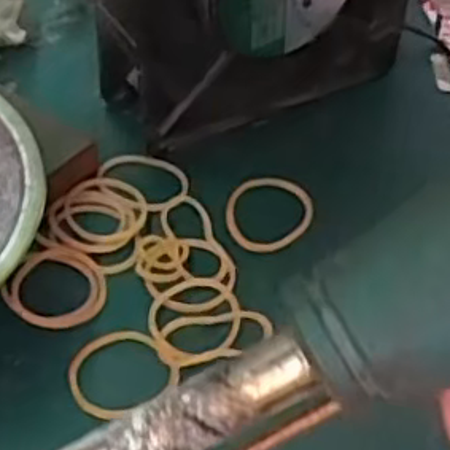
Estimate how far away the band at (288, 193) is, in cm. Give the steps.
Edges: (224, 214), (314, 214)
Actual size ~ 3.3 cm
Size in the image = 314 - 224 = 90 px
Focal length ~ 900 px
Distance from the camera = focal length * actual size / size in the image = 900 * 3.3 / 90 = 33.0 cm
